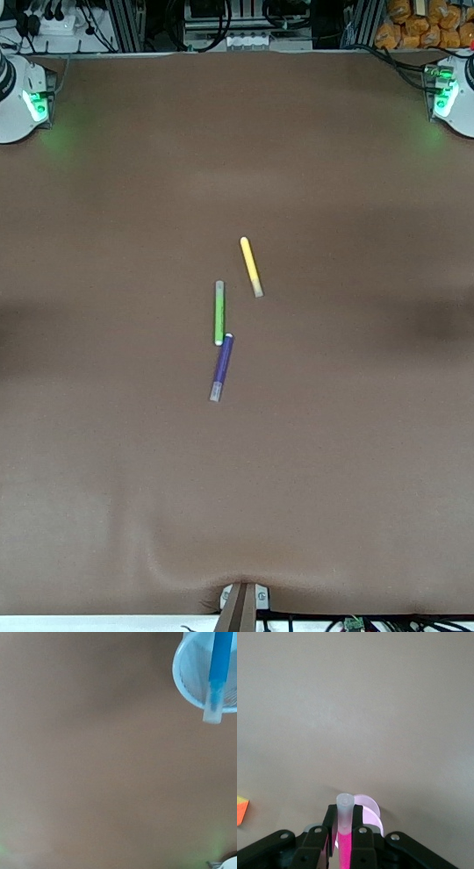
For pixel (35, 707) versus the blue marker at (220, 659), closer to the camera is the blue marker at (220, 659).
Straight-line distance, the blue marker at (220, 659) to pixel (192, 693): 3.6 cm.
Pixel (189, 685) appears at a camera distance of 29.3 cm.
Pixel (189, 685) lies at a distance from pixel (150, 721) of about 15.2 cm.
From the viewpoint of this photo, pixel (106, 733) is 47.3 cm away.
